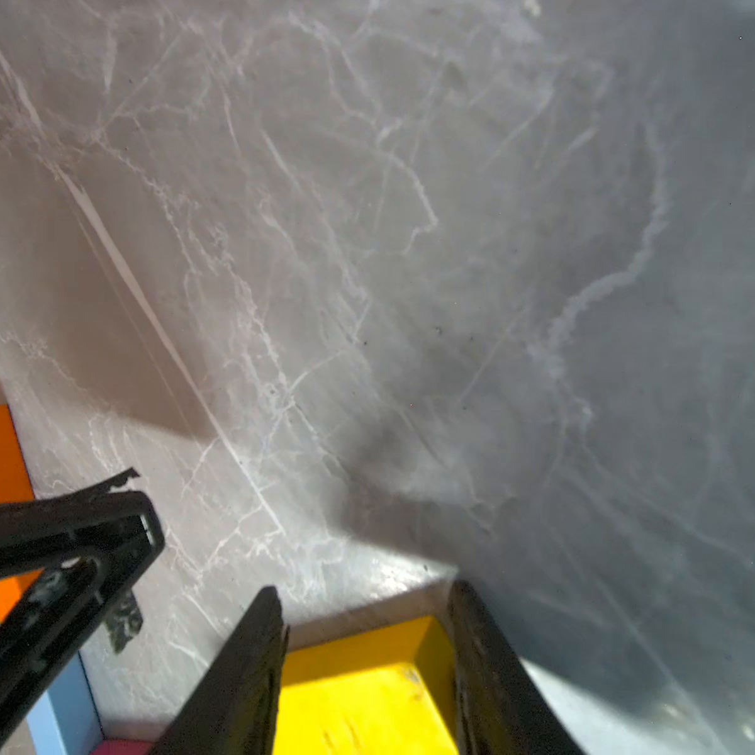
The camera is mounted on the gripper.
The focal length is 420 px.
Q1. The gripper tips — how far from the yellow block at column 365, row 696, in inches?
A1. About 0.7 in

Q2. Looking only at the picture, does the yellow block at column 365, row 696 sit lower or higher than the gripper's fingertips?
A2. Lower

